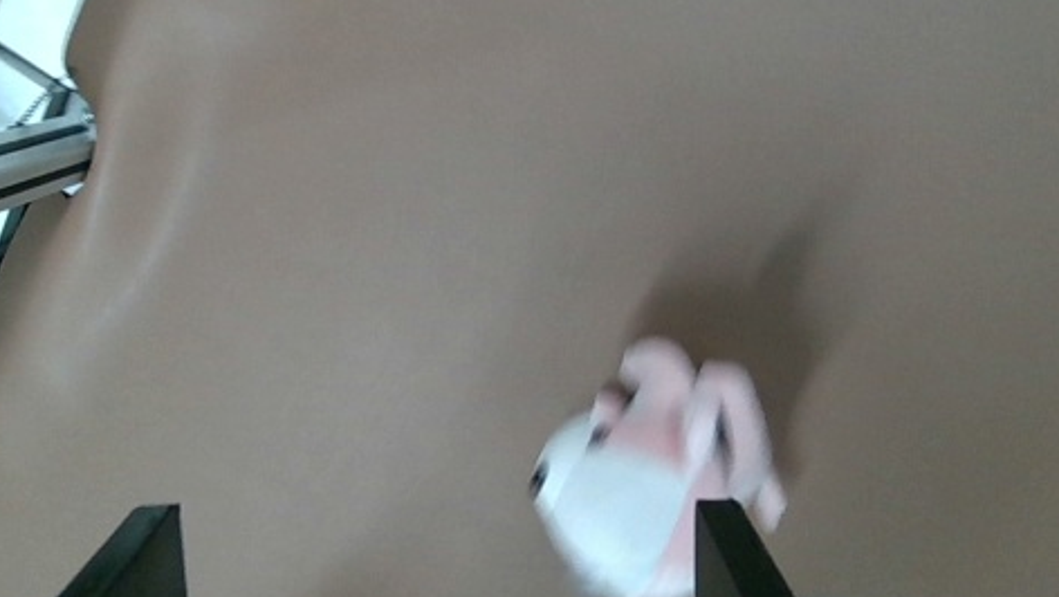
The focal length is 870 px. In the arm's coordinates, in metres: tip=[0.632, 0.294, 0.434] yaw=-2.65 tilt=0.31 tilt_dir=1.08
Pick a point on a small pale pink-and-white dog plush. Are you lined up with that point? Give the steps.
Small pale pink-and-white dog plush: pixel (662, 443)
Where the gripper would land: (641, 109)
Offset right in the picture ≈ 0.029 m
Offset up in the picture ≈ -0.166 m
Picture right, in the arm's axes = (cos(yaw), sin(yaw)) = (cos(-2.65), sin(-2.65)) = (-0.882, -0.472)
Picture up, in the arm's axes = (-sin(yaw), cos(yaw)) = (0.472, -0.882)
Move = offset right × picture right + offset up × picture up = 0.029 × (-0.882, -0.472) + (-0.166) × (0.472, -0.882) = (-0.104, 0.133) m
Target = tip + move = (0.632, 0.294) + (-0.104, 0.133) = (0.528, 0.427) m
Length of the move = √((-0.104)² + 0.133²) = 0.169 m
Lined up (within 0.02 m)? 0.169 ≥ 0.02, so no
